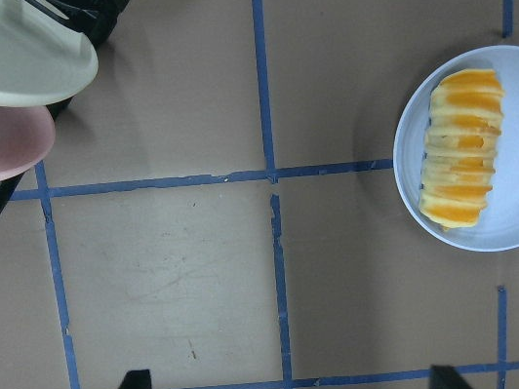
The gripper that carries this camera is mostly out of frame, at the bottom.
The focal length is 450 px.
[INFO] end effector centering move for the bread near (461, 136): 18 cm to the right, 10 cm up
[INFO] the bread near (461, 136) forward offset from the fingertips along the approach axis: 28 cm
